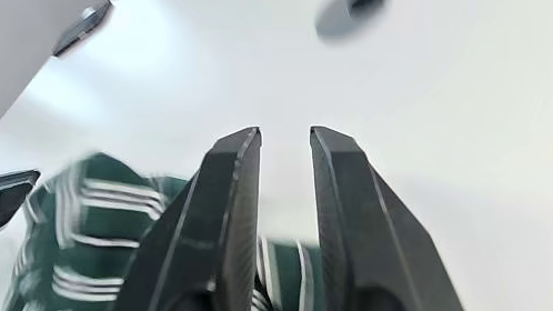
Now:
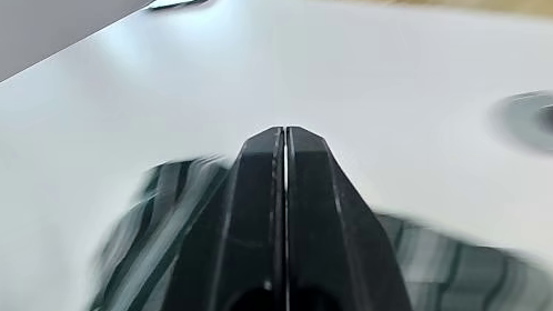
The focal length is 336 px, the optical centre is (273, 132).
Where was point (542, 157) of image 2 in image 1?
[349, 37]
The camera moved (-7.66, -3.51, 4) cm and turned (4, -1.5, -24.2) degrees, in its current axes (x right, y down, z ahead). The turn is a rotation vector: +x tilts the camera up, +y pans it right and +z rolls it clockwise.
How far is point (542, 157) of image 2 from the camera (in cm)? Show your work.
Same point in image 1: (349, 37)
Lens distortion: small
Without the rotation = (349, 37) rotated by (-4, 1.5, 24.2) degrees = (384, 101)
Disparity in x = 384 - 542 = -158 px
Pixels from centre = 384 - 273 = 111 px
Depth = (focal length · move right - pixels from centre · move ahead) / disparity = (336 · (-7.66) - 111 · 4) / (-158) = (-2573.76 - 444) / (-158) = -3017.76 / (-158) = 19.1 cm
